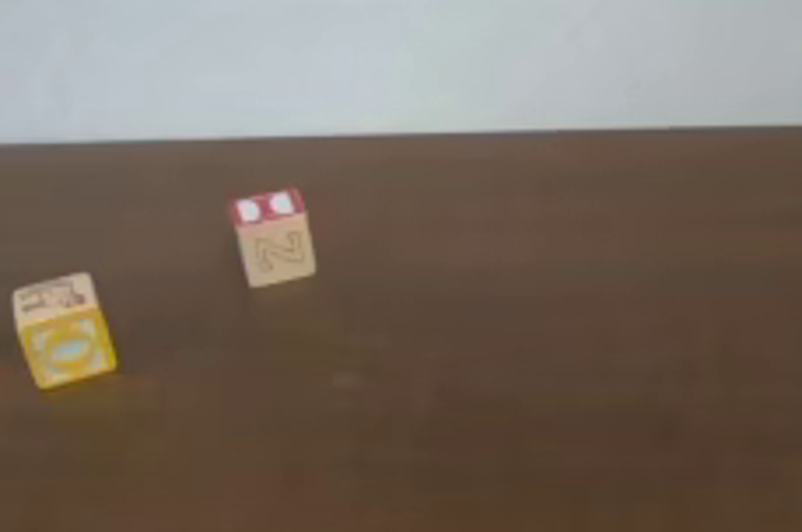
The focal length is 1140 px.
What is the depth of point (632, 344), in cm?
44.5
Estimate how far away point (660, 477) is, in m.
0.375
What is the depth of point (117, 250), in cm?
54.0
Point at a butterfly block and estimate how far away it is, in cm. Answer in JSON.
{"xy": [54, 306], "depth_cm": 43.4}
